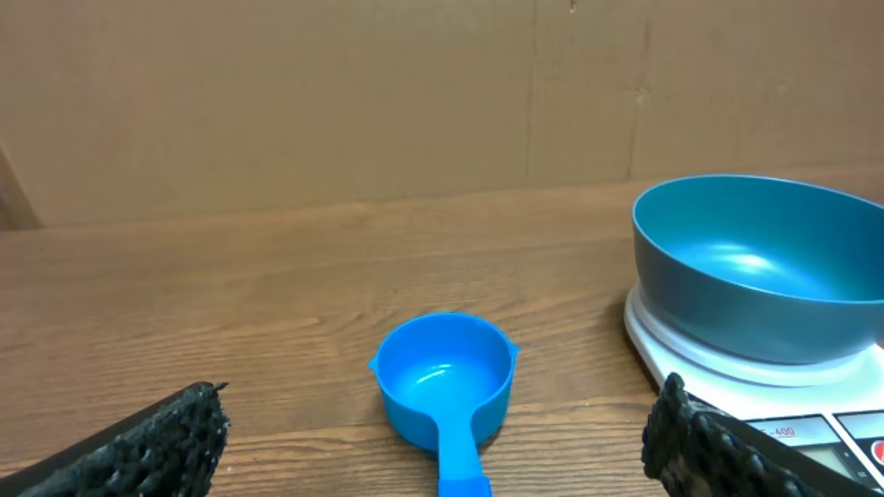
With respect to the fingers, the scale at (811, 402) is located on the right.
The distance separating the small blue scoop from the fingertips is 9.2 inches.
Along the camera's viewing axis, the scale is 10.4 inches out.
